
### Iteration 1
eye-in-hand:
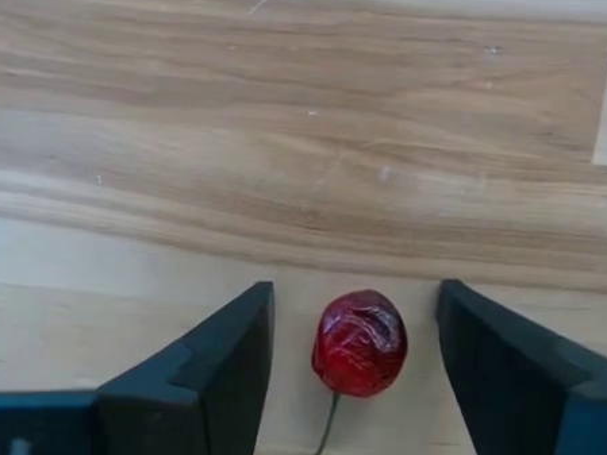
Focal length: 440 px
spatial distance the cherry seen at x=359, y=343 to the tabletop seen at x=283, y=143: 0.049 m.
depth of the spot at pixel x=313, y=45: 0.099 m.

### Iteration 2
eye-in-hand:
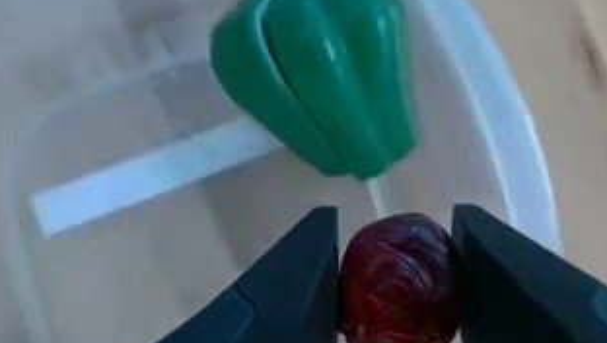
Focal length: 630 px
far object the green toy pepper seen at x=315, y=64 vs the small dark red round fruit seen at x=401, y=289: The green toy pepper.
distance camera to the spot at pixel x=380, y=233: 0.097 m.
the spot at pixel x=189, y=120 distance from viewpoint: 0.183 m.

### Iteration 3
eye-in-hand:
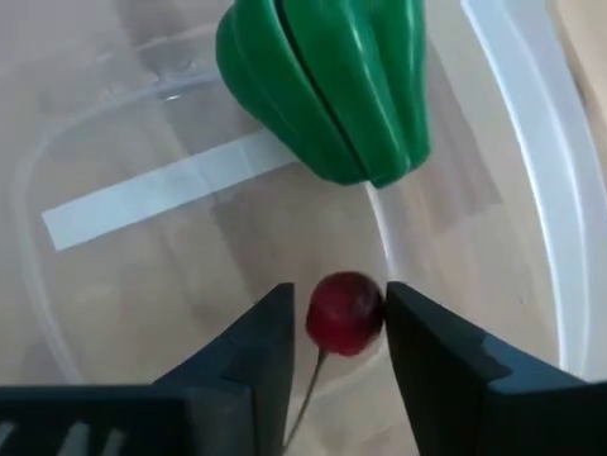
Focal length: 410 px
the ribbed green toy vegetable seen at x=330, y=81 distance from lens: 0.080 m.
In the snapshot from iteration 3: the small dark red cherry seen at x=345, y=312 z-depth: 0.100 m.

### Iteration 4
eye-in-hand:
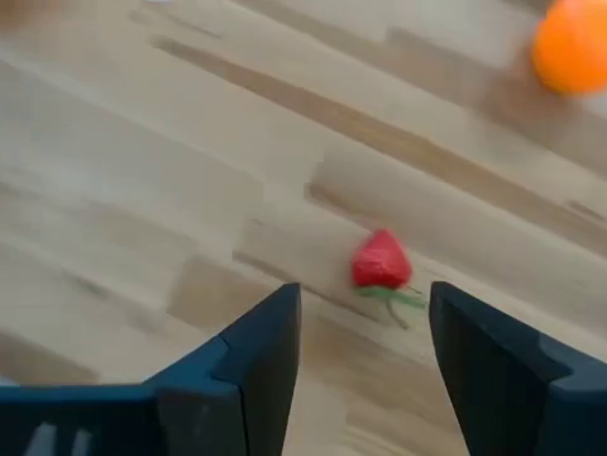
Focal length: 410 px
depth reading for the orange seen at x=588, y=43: 0.194 m.

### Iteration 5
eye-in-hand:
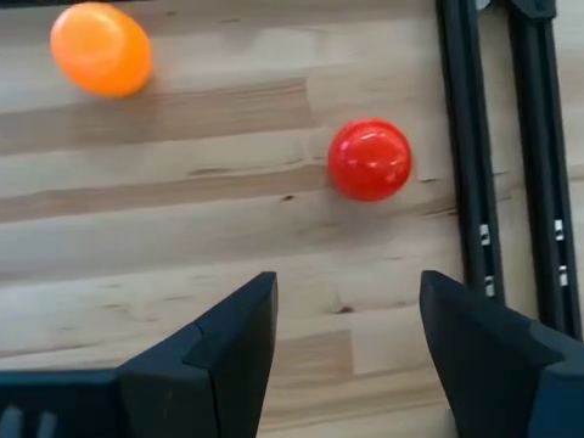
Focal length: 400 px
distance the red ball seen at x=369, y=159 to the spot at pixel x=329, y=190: 0.046 m.
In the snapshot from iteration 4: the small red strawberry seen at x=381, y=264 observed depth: 0.215 m.
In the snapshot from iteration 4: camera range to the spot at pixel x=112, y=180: 0.234 m.
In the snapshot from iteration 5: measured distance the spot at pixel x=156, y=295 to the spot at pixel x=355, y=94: 0.199 m.
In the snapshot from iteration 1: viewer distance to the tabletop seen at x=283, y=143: 0.103 m.
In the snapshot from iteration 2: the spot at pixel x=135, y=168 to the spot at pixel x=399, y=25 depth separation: 0.035 m.
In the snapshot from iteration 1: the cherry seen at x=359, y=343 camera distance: 0.095 m.
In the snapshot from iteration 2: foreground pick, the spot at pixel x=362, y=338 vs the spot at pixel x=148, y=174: The spot at pixel x=362, y=338.
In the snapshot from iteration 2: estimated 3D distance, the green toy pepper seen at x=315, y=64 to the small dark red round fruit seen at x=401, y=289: 0.065 m.
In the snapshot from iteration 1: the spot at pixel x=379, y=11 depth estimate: 0.097 m.
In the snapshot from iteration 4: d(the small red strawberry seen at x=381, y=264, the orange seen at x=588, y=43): 0.151 m.
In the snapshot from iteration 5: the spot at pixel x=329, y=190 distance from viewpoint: 0.281 m.
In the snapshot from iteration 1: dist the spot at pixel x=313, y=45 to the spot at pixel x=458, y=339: 0.071 m.
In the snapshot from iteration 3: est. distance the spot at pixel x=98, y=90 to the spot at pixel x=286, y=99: 0.066 m.
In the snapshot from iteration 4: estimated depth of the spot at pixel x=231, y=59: 0.235 m.
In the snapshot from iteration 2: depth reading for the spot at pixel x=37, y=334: 0.183 m.
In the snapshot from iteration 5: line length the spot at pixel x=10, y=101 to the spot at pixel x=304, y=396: 0.285 m.
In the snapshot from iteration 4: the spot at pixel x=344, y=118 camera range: 0.233 m.
